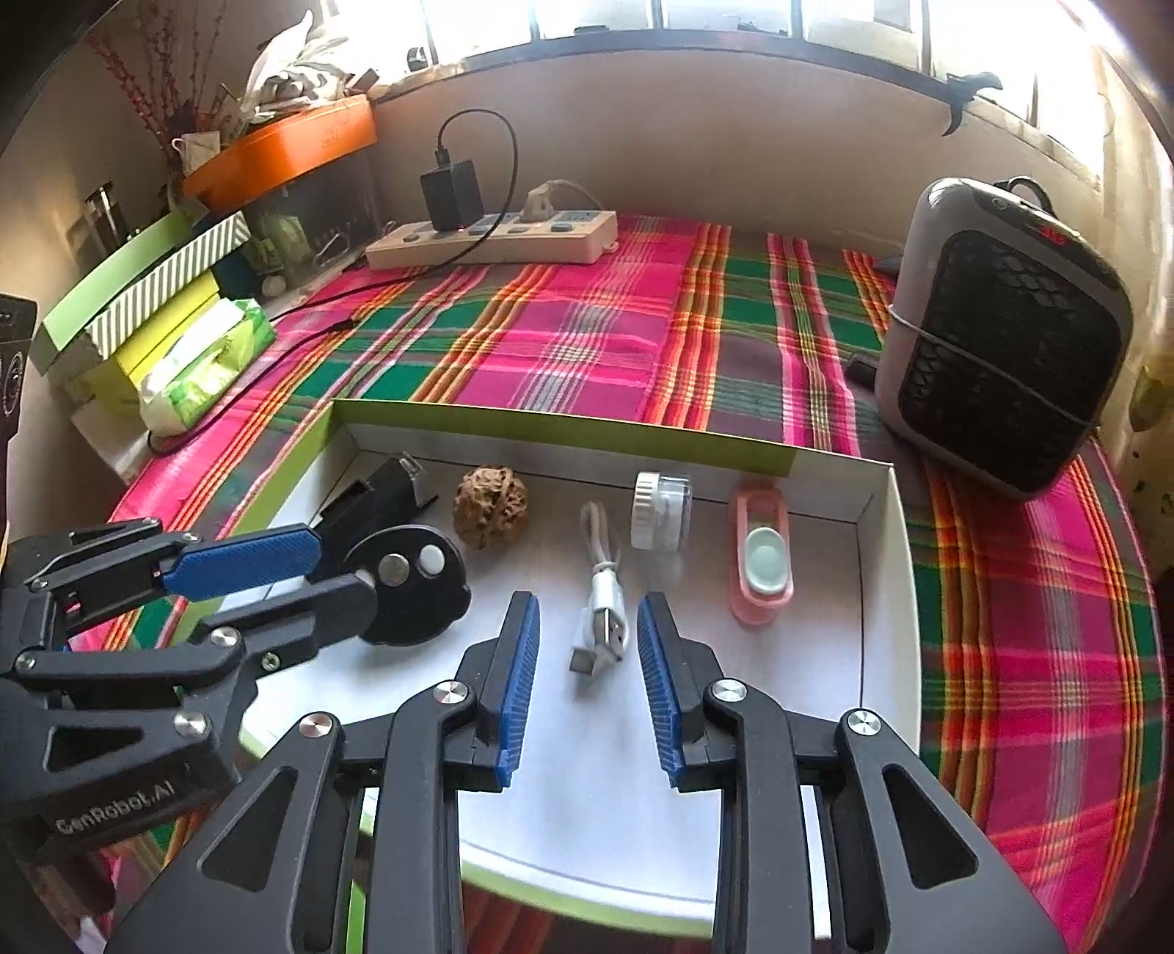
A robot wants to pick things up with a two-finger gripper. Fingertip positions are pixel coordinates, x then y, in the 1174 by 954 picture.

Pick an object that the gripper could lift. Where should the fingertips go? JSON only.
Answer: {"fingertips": [[536, 576], [685, 623]]}

